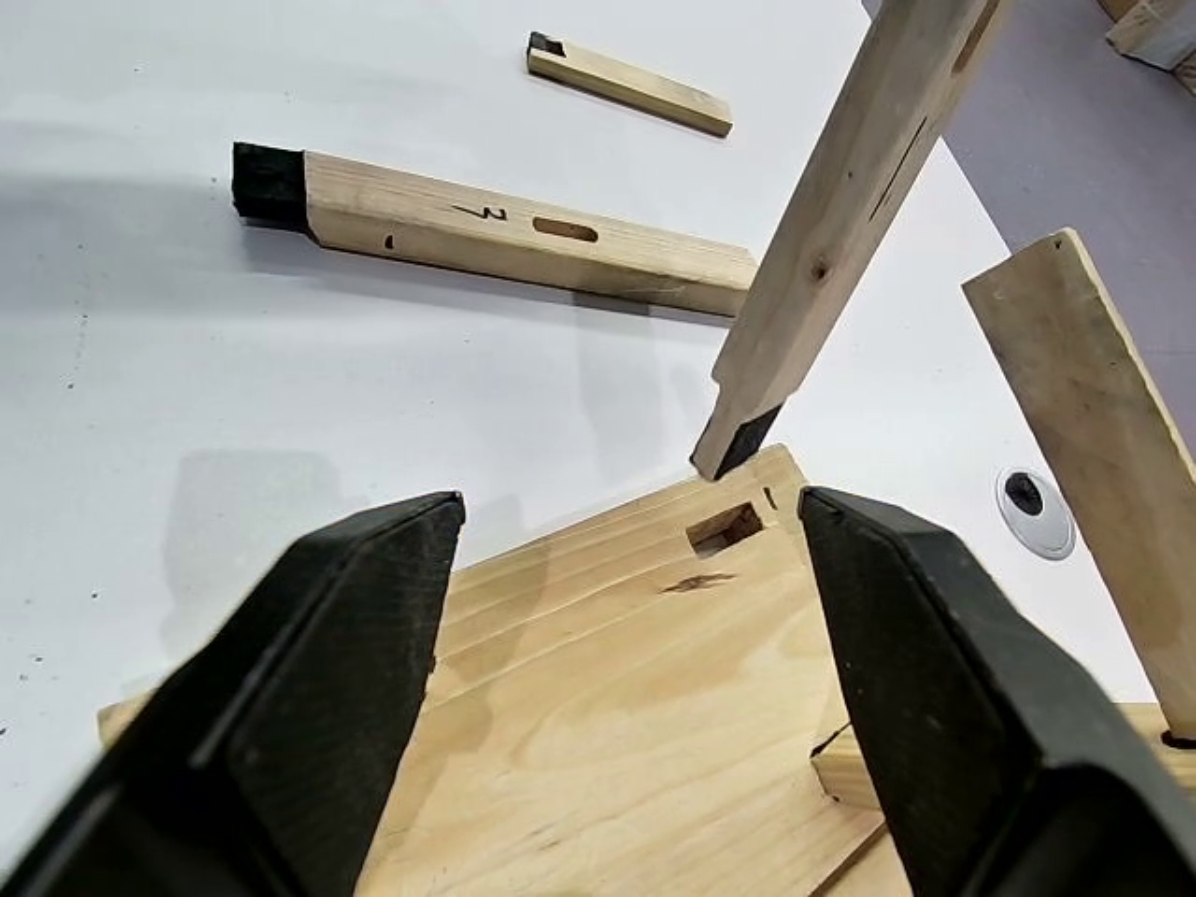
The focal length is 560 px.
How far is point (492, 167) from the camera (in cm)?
29.7
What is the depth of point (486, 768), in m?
0.16
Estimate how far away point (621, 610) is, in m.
0.19
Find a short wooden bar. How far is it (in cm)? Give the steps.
Location: (625, 85)
Opposite edges: (528, 51), (732, 120)
Span in pixels = sqrt((732 - 528)^2 + (120 - 51)^2) = 215 px
Physical span: about 13.7 cm
Depth = focal length * physical span / span in pixels = 560 * 13.7 / 215 = 35.7 cm
